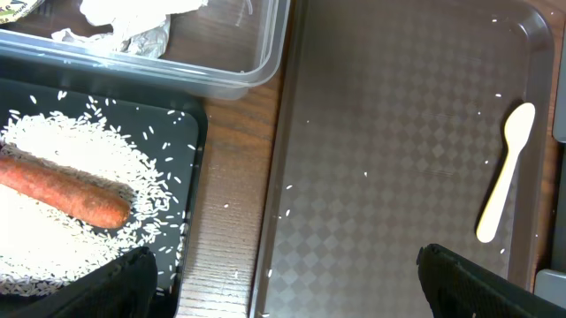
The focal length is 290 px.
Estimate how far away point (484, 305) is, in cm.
6.6
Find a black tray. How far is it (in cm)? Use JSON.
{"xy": [181, 132], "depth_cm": 25.2}
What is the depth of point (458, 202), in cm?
30.8
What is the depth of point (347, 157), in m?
0.283
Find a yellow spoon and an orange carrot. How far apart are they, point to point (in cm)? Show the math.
Yellow spoon: at (506, 172), depth: about 31.1 cm
Orange carrot: at (66, 189), depth: about 21.1 cm
Difference in the image plane: about 40.5 cm
Depth difference = 31.1 - 21.1 = 10.0 cm
Total distance = sqrt(difference in the image plane^2 + depth difference^2) = sqrt(40.5^2 + 10.0^2) = 41.7 cm
